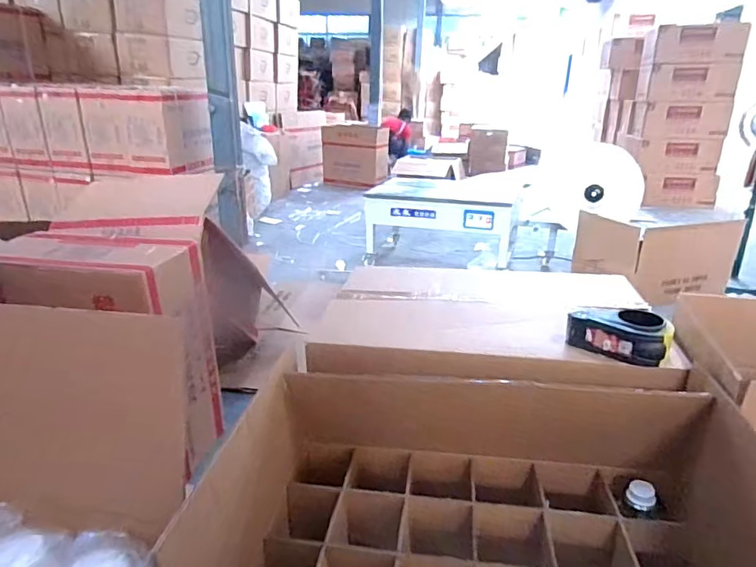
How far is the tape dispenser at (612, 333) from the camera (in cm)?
85.1
